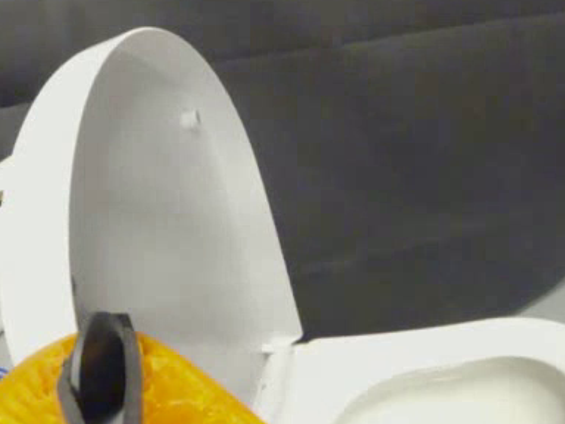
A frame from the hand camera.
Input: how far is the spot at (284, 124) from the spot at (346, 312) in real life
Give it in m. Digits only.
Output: 0.401
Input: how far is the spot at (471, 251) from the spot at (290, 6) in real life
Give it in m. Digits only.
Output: 0.543
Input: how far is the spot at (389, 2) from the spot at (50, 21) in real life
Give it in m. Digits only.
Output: 0.440
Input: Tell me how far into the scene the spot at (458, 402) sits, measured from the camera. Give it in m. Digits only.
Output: 0.401
